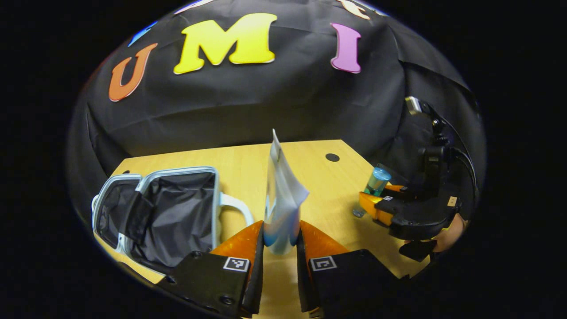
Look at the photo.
In this image, the depth of the wooden table at (x=248, y=164) is roughly 44 centimetres.
The picture puts the spot at pixel (x=293, y=72) at a depth of 40 centimetres.
The direct distance between the spot at pixel (x=268, y=99) and the wooden table at (x=248, y=164) works out to 26 centimetres.
The scene depth at the spot at pixel (x=268, y=99) is 44 centimetres.
Along the camera's viewing axis, the spot at pixel (x=179, y=233) is 21 centimetres out.
The distance between the lens and the spot at pixel (x=253, y=176) is 39 centimetres.
Relative to the camera, the spot at pixel (x=271, y=62) sits at a depth of 36 centimetres.
Given the spot at pixel (x=357, y=201) and the spot at pixel (x=232, y=237), the farther one from the lens is the spot at pixel (x=357, y=201).
